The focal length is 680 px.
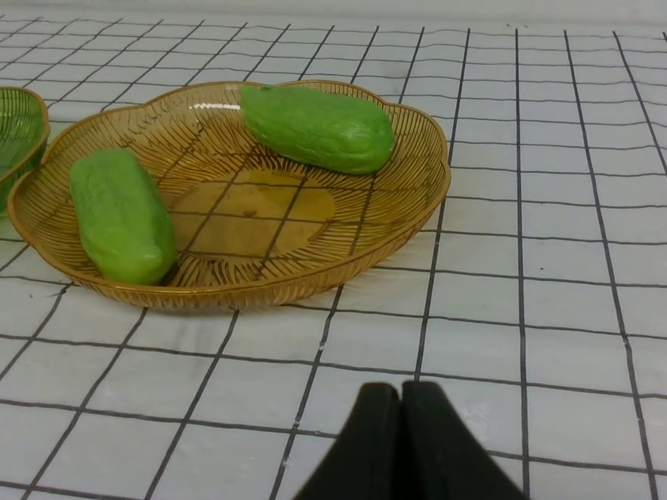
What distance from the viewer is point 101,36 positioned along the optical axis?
0.735 m

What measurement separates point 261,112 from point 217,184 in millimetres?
58

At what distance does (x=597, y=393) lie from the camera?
29.6cm

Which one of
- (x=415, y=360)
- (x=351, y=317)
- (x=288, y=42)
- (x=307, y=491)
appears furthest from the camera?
(x=288, y=42)

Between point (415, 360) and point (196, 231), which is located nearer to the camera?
point (415, 360)

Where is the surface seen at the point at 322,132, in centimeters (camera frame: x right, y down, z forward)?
(-0.7, -7.6, 44.4)

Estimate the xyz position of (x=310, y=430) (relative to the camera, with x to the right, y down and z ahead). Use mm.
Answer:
(-10, 77, 291)

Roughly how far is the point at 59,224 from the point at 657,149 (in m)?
0.398

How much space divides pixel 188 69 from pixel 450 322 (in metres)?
0.418

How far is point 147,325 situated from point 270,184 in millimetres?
148

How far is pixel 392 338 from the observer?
33.3cm

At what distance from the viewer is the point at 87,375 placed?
32.7 cm

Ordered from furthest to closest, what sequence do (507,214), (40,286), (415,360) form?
(507,214) → (40,286) → (415,360)

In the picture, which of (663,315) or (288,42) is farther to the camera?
(288,42)

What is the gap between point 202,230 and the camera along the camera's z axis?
423 mm

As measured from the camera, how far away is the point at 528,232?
402 millimetres

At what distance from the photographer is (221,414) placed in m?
0.302

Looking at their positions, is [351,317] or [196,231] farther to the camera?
[196,231]

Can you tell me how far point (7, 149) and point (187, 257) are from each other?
0.199 metres

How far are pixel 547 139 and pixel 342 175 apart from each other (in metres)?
0.158

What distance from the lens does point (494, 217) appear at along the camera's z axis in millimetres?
416

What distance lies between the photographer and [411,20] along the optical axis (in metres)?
0.738

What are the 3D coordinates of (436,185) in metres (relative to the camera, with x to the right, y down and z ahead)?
(0.060, -0.038, 0.398)
